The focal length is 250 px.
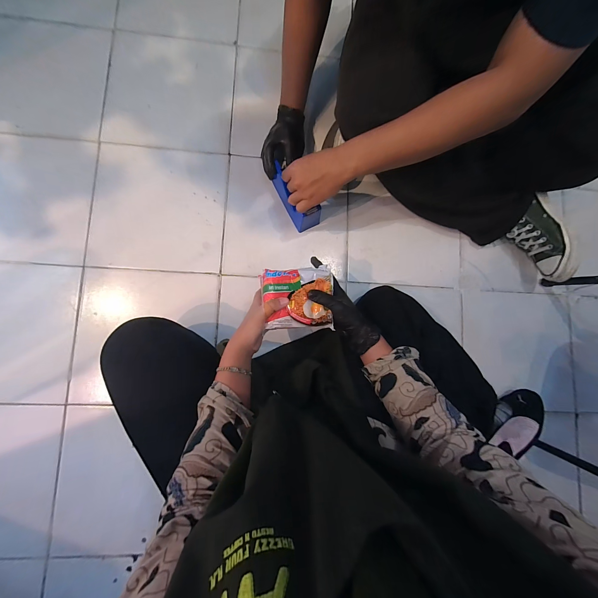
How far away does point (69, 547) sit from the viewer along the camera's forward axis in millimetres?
529

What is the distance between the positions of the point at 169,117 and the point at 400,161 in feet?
1.821

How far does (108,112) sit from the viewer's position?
0.604 m

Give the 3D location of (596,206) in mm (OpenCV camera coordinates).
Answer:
(984, -307, 842)

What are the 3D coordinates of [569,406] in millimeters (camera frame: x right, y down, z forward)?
(680, 272, 641)

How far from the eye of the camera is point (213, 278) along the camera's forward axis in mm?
593

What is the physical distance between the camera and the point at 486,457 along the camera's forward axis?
0.947ft

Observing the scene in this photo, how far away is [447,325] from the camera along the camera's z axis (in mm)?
639

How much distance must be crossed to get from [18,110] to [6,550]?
952 mm

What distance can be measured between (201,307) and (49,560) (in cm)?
59.4

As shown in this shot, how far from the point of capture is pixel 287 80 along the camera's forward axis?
1.821ft

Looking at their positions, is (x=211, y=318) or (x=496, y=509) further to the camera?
(x=211, y=318)

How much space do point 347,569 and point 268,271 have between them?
351mm

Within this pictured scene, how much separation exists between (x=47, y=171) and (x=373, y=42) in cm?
71.1

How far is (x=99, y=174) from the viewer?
0.585 m

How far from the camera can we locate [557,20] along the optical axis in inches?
12.61

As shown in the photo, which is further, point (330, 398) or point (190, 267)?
point (190, 267)

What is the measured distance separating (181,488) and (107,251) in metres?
0.524

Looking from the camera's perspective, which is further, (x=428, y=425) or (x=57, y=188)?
(x=57, y=188)

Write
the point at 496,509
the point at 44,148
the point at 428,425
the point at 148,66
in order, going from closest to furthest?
the point at 496,509 → the point at 428,425 → the point at 44,148 → the point at 148,66

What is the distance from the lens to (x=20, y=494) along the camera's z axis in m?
0.531

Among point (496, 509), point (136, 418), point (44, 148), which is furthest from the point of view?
point (44, 148)

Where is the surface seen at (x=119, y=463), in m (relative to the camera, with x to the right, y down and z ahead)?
(-0.399, 0.365, 0.565)
